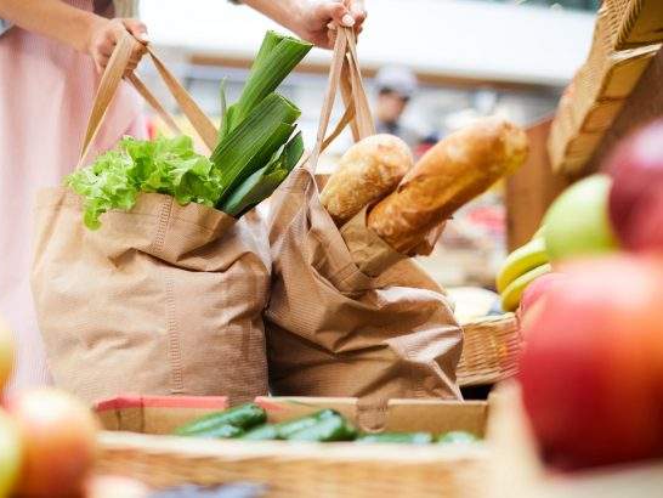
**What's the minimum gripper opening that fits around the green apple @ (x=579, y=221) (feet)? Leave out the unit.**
0.3

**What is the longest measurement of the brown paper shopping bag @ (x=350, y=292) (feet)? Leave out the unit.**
1.7

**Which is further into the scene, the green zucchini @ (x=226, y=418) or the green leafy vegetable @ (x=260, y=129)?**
green leafy vegetable

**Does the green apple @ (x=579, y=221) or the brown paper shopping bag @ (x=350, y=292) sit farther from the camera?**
brown paper shopping bag

